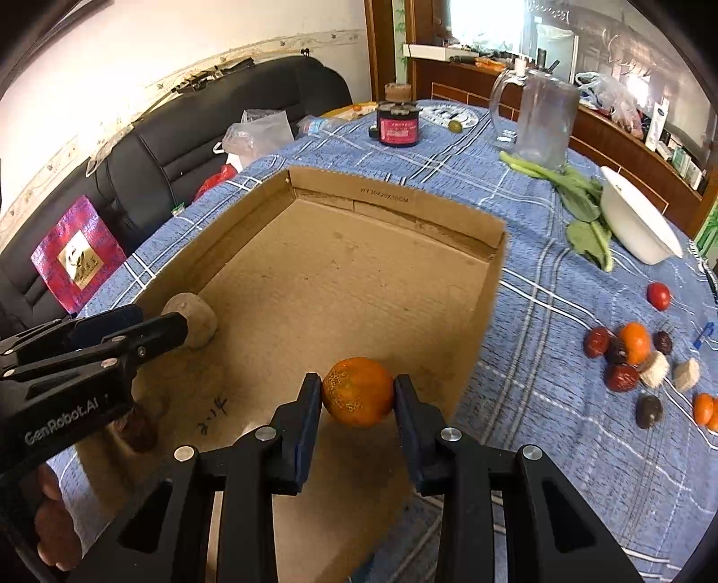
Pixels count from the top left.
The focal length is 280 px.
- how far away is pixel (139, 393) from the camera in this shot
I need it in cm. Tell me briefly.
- I'd estimate 15.4 cm.
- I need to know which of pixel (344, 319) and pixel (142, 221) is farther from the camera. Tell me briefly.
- Pixel (142, 221) is the more distant one.
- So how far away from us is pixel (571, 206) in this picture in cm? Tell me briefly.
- Its depth is about 23.7 cm.
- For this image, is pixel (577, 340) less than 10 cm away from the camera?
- No.
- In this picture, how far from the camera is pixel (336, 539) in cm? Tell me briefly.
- Roughly 10.4 cm.
